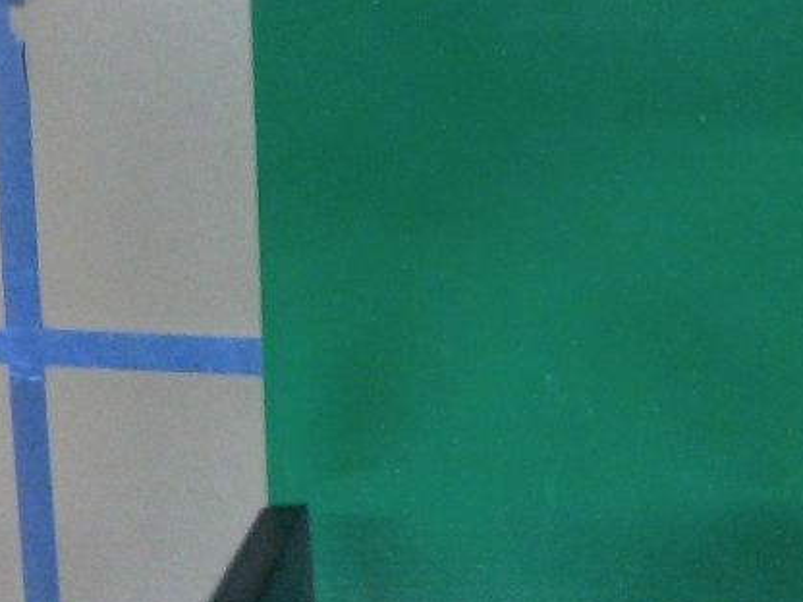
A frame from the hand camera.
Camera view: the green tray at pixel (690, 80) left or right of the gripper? right
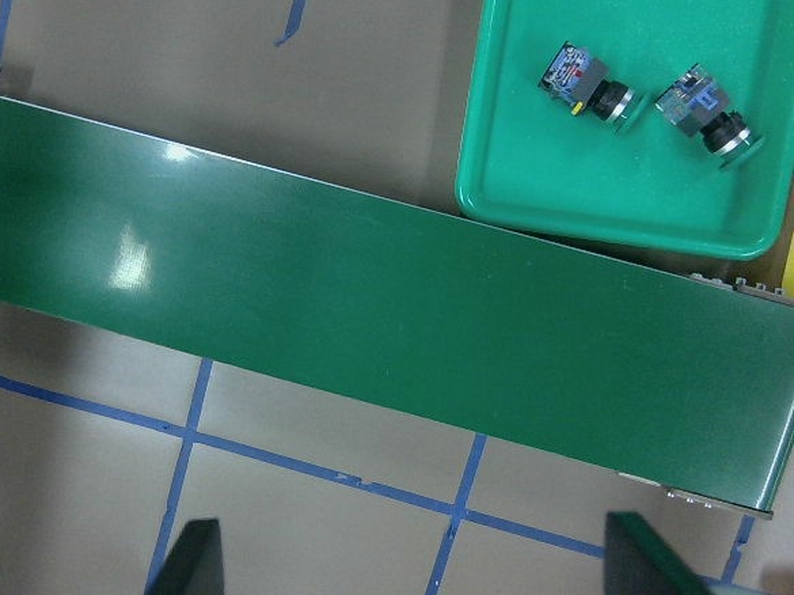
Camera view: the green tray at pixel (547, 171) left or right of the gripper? right
